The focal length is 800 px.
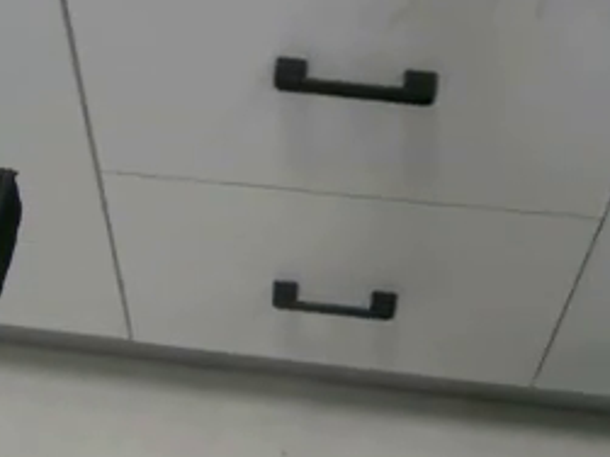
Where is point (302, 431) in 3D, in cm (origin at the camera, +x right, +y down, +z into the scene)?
(-0.3, 20.4, 79.9)

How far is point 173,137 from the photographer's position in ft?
1.847

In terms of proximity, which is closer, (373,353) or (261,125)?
(261,125)

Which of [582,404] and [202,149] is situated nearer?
[202,149]

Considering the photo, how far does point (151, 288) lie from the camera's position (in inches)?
26.74

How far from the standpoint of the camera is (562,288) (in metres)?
0.639

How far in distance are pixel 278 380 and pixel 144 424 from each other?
0.472 ft

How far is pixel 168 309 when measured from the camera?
0.699 metres

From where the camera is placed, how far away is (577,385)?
2.391 ft

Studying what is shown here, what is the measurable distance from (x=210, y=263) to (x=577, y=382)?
0.349 m

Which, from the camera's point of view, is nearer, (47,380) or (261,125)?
(261,125)

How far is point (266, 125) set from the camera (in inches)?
21.57

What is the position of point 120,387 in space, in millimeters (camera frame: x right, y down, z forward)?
(-192, 166, 821)

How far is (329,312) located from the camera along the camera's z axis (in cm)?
64.2

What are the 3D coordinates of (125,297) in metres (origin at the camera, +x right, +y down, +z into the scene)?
(-0.158, 0.061, 0.695)

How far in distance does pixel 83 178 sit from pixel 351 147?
0.205 m

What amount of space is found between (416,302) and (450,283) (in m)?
0.036

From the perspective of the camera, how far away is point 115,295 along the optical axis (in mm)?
693

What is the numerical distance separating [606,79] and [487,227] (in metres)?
0.142

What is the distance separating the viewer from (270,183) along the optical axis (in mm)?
583

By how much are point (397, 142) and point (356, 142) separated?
2.8cm
